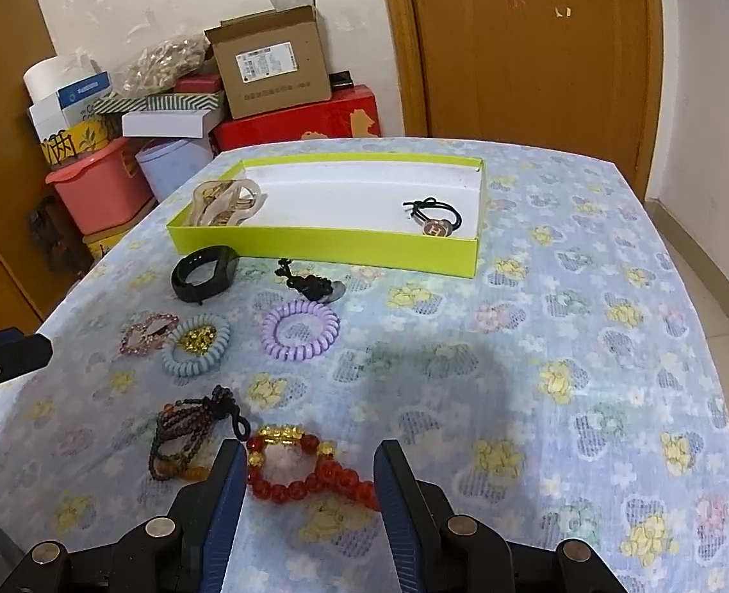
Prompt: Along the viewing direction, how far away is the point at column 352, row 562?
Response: It's 14.4 cm away.

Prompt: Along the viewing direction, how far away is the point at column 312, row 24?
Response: It's 73.8 cm away.

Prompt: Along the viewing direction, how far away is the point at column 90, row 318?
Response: It's 30.2 cm away.

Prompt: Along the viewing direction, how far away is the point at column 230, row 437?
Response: It's 19.8 cm away.

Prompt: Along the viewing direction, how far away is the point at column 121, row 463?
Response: It's 18.7 cm away.

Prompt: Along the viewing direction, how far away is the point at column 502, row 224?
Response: It's 33.5 cm away.

